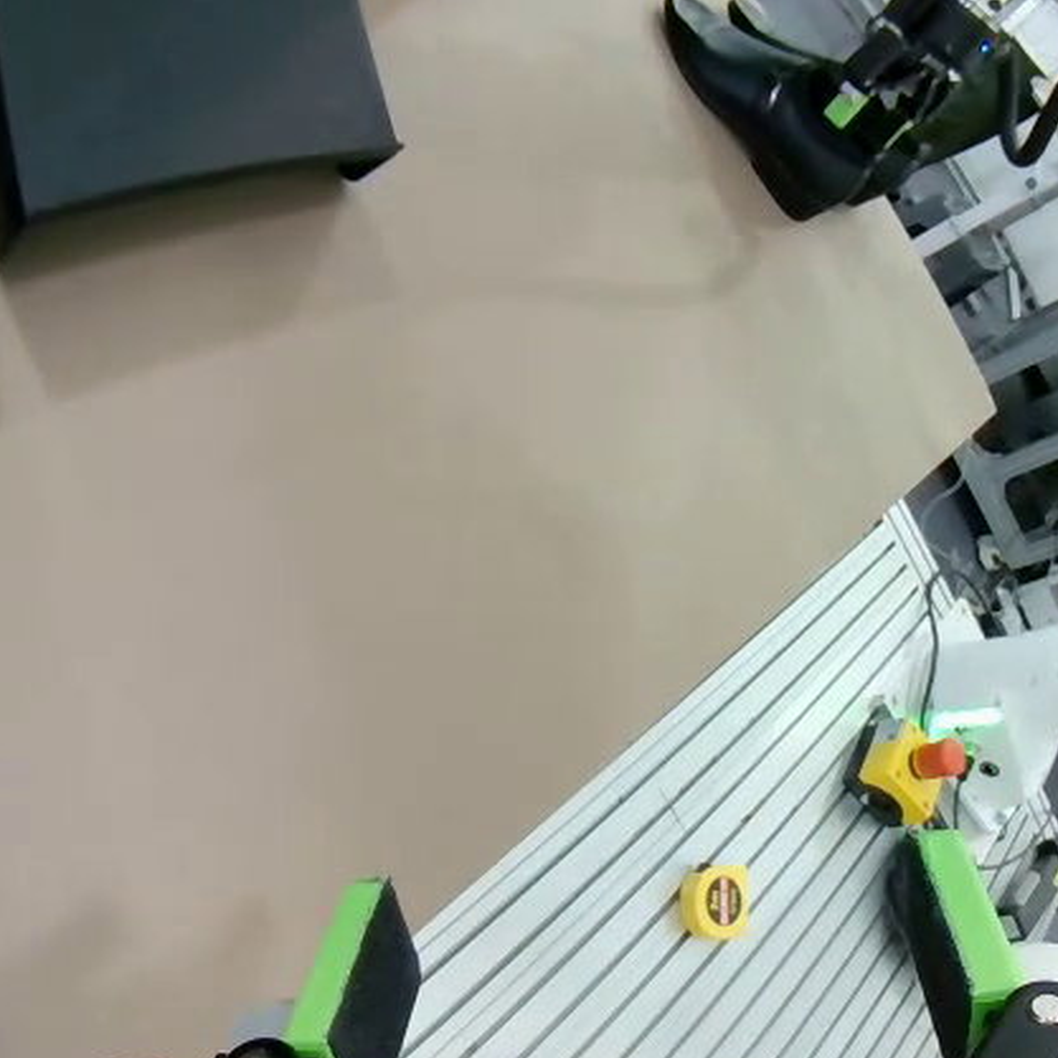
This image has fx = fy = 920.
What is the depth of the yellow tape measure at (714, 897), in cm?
72.1
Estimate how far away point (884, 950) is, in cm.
84.9
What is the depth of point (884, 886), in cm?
87.0
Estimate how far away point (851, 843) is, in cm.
85.3
